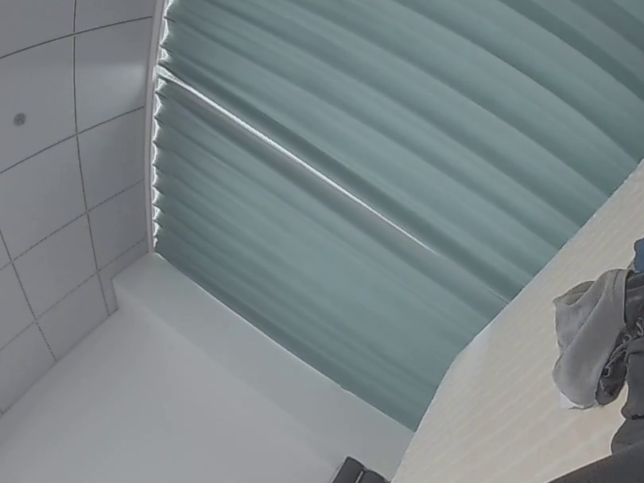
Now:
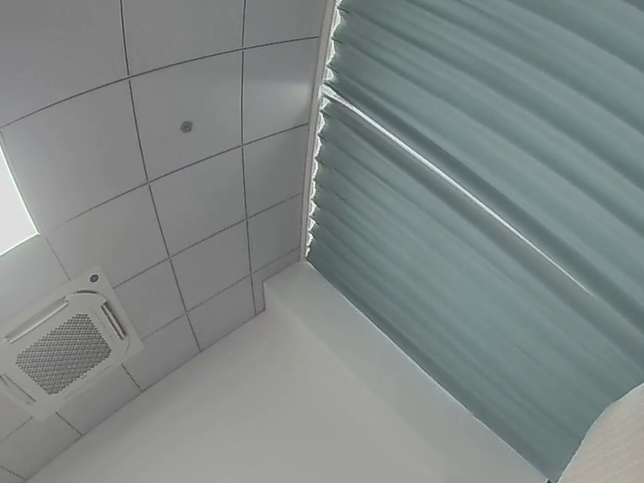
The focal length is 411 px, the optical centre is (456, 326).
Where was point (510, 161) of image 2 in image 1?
[341, 129]
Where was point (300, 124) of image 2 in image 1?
[135, 108]
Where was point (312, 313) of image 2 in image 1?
[166, 305]
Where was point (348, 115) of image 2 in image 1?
[185, 96]
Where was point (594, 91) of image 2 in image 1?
[414, 56]
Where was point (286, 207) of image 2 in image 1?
[128, 196]
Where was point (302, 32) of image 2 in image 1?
[135, 13]
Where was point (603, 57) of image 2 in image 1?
[422, 23]
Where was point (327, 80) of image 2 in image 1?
[162, 61]
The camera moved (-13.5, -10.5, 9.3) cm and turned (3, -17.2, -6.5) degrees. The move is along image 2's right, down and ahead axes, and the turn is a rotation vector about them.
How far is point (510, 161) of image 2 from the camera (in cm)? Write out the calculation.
Match in image 1: (341, 129)
Lens distortion: too large to triangulate
Depth by eye ~ 189.5 cm
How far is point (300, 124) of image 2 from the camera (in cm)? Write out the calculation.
Match in image 1: (135, 108)
Lens distortion: too large to triangulate
Depth by eye ~ 243.7 cm
